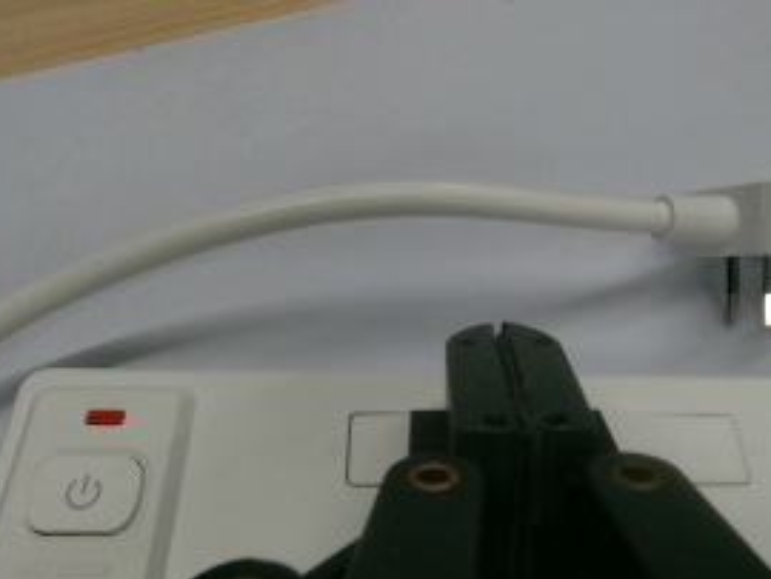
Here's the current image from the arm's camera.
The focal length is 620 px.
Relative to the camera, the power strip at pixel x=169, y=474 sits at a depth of 4.2in.
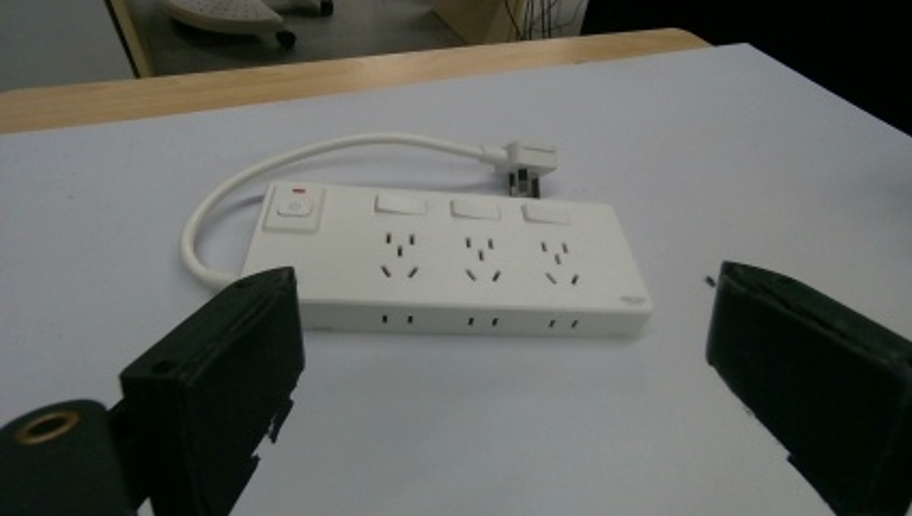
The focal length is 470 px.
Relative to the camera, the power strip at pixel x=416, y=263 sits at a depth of 9.7in.
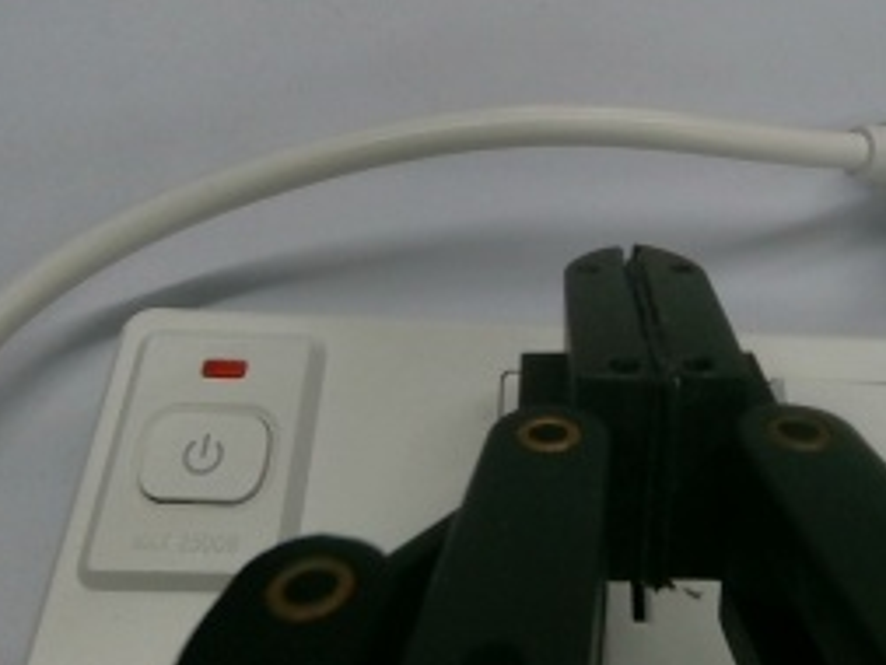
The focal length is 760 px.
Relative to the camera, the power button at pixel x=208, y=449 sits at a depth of 4.4in.
